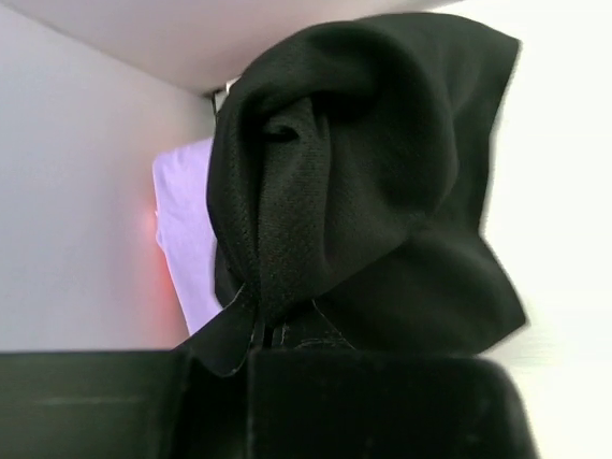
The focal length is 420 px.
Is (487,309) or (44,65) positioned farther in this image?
(44,65)

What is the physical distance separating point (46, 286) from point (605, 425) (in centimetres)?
42.0

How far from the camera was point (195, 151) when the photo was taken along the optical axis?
358 mm

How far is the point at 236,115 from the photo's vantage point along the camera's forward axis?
113 mm

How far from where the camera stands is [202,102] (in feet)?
1.657

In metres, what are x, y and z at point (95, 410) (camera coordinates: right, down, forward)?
(-0.016, 0.014, 0.031)

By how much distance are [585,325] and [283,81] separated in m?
0.310

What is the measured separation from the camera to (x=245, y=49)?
417 millimetres

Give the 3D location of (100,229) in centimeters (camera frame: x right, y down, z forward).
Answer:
(-17.6, 0.0, 35.5)

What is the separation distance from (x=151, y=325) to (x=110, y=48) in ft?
0.845

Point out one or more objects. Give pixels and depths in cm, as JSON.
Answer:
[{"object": "lavender-purple t-shirt", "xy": [184, 229], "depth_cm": 34.7}]

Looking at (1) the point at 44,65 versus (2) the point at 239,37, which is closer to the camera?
(1) the point at 44,65

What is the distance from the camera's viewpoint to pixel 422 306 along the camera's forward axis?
0.233 metres

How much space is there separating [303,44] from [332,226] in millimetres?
54

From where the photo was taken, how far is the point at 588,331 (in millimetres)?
311

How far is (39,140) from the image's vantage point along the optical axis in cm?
31.7

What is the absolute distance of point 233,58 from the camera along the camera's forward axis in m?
0.430

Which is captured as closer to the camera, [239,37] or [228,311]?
[228,311]
